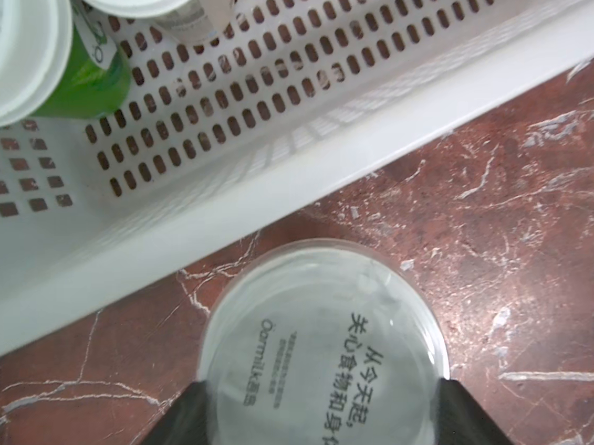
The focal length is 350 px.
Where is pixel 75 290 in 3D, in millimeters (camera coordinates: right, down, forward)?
(-65, 18, 112)

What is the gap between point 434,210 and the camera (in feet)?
0.672

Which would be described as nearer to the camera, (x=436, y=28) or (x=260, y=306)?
(x=260, y=306)

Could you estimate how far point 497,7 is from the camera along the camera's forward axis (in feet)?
0.615

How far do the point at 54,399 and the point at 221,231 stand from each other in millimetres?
197

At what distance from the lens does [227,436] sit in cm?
10.2

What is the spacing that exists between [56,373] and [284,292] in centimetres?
20.1

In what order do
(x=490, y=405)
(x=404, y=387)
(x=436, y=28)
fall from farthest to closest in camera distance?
1. (x=490, y=405)
2. (x=436, y=28)
3. (x=404, y=387)

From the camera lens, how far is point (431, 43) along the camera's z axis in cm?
19.1

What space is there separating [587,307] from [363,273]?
191 millimetres

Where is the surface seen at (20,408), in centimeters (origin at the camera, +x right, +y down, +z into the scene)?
(-16.4, 10.3, 23.1)

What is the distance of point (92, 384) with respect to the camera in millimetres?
227

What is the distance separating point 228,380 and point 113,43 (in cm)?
16.9

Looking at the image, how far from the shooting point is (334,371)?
0.328ft

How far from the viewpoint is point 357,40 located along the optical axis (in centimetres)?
19.4

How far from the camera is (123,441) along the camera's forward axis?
22.9cm

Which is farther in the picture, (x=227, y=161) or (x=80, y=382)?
(x=80, y=382)
